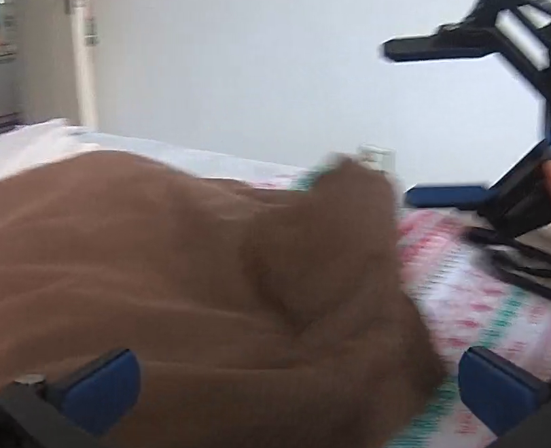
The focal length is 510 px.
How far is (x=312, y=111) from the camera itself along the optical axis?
4.833 feet

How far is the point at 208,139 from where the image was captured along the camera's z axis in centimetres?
174.7

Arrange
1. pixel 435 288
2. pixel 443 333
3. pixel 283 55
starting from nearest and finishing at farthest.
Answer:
pixel 443 333 < pixel 435 288 < pixel 283 55

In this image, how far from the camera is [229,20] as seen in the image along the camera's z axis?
1.52m

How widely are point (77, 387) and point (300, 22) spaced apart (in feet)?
4.69

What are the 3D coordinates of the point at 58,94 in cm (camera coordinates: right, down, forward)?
(-100.8, -59.6, 213.1)

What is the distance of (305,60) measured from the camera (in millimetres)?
1421

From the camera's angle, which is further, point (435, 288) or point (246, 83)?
point (246, 83)

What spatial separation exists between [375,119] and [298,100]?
25.5 cm

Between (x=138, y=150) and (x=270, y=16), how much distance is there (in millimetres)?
708

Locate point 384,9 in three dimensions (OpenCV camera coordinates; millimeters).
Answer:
(282, -566, 1228)

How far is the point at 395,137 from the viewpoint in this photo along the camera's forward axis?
134.6 cm

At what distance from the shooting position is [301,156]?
5.084 feet

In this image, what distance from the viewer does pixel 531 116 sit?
3.614 ft

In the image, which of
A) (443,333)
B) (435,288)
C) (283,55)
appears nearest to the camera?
(443,333)

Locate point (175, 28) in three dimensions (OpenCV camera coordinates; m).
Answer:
(-0.356, -0.688, 1.665)

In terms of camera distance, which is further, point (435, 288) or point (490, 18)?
point (435, 288)

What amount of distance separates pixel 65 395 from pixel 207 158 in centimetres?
81.1

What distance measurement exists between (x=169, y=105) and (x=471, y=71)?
1091mm

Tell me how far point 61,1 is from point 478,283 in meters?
2.09

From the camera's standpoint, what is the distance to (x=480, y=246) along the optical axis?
1.629ft

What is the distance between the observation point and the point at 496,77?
44.26 inches
